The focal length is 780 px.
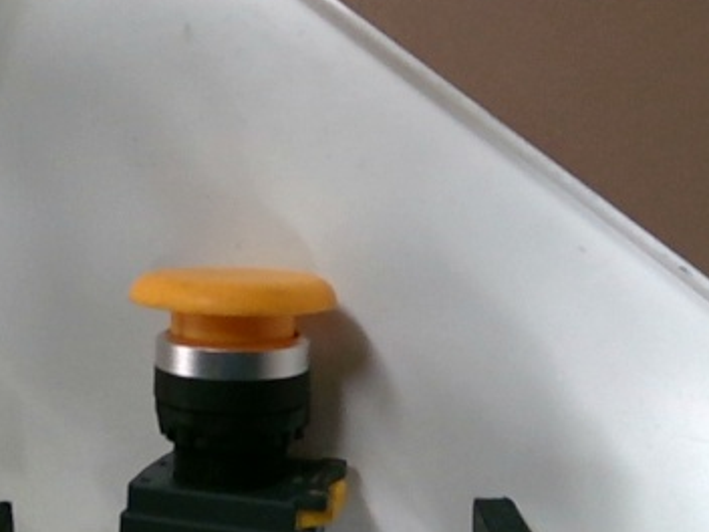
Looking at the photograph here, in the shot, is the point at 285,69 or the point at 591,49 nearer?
the point at 285,69

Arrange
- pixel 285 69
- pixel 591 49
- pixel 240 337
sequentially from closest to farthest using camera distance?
pixel 240 337 < pixel 285 69 < pixel 591 49

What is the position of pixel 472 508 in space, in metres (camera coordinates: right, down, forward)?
(0.023, 0.048, 0.158)

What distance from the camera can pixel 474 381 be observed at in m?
0.157

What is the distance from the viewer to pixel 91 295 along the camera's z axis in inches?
6.79

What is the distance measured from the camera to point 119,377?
17.1 cm

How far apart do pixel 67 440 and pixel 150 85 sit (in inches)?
3.23

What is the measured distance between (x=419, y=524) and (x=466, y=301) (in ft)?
0.151

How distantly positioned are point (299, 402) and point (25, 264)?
0.250ft

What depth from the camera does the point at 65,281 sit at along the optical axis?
0.174m

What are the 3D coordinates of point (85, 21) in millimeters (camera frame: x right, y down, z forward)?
(-62, -56, 172)

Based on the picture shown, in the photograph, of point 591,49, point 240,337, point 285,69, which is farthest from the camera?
point 591,49

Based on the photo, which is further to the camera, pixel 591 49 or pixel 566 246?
pixel 591 49

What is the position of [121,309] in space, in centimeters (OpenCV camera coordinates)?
(-5.2, 1.0, 17.1)

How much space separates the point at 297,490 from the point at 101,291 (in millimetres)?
66

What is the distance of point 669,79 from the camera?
1.161 ft

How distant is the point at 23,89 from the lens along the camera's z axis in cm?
17.5

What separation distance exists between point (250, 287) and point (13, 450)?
0.078m

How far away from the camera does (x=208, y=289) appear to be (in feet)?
0.467

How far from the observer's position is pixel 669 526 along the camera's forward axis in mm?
151

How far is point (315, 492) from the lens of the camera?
0.142 m

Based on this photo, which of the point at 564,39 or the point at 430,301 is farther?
the point at 564,39

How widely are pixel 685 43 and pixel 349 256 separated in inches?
10.27
